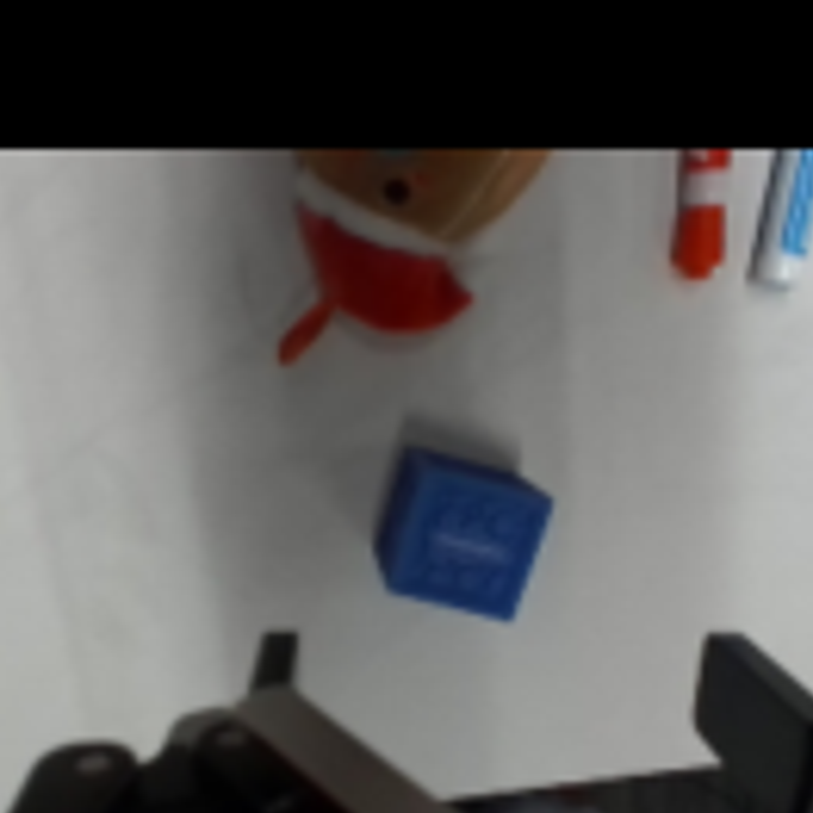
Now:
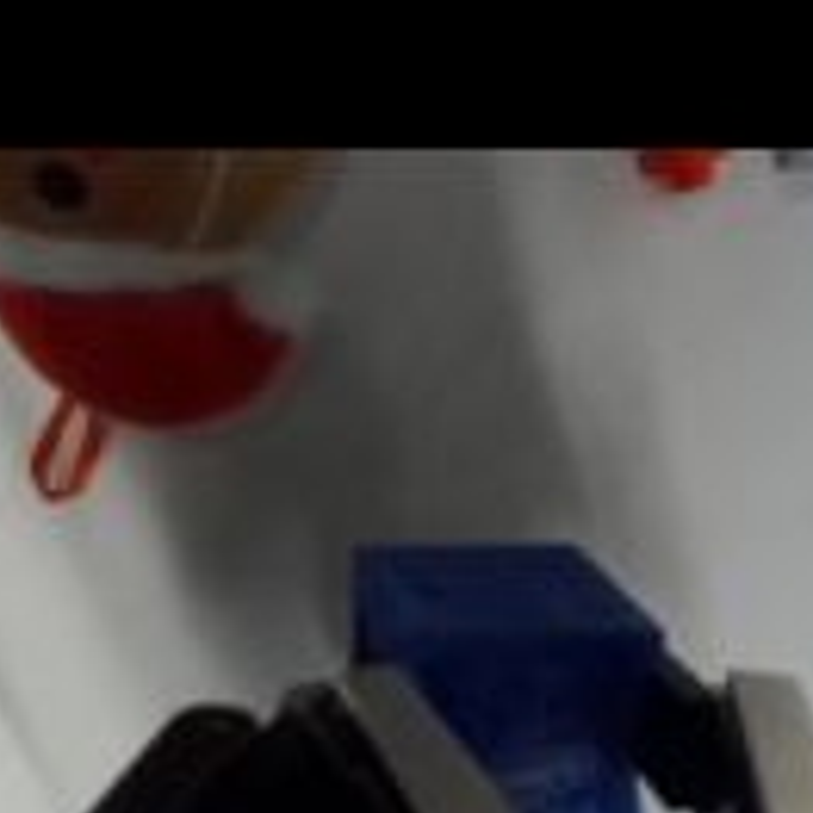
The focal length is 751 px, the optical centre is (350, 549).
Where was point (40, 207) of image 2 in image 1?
[380, 199]
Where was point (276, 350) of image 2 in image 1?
[460, 304]
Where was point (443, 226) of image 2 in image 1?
[551, 261]
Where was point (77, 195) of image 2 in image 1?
[402, 197]
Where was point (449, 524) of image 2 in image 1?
[506, 441]
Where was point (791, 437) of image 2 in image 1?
[717, 440]
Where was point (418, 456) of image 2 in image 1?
[499, 394]
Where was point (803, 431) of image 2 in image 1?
[725, 438]
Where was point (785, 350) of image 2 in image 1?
[725, 387]
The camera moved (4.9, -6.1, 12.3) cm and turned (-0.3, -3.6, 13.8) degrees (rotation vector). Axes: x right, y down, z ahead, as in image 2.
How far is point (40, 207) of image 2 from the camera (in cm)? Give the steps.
Same point in image 1: (380, 199)
Lens distortion: small
With the camera's turn undone = (380, 199) rotated by (0.3, 3.6, -13.8) degrees = (342, 191)
Disparity in x = 342 - 40 = 302 px
Pixels from centre = 342 - 350 = -8 px
Depth = (focal length · move right - pixels from centre · move ahead) / disparity = (751 · 4.9 - (-8) · 12.3) / 302 = (3679.9 - (-98.4)) / 302 = 3778.3 / 302 = 12.5 cm
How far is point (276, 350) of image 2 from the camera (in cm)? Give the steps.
Same point in image 1: (460, 304)
Lens distortion: small
With the camera's turn undone = (460, 304) rotated by (0.3, 3.6, -13.8) degrees = (445, 272)
Disparity in x = 445 - 276 = 169 px
Pixels from centre = 445 - 350 = 95 px
Depth = (focal length · move right - pixels from centre · move ahead) / disparity = (751 · 4.9 - 95 · 12.3) / 169 = (3679.9 - 1168.5) / 169 = 2511.4 / 169 = 14.9 cm
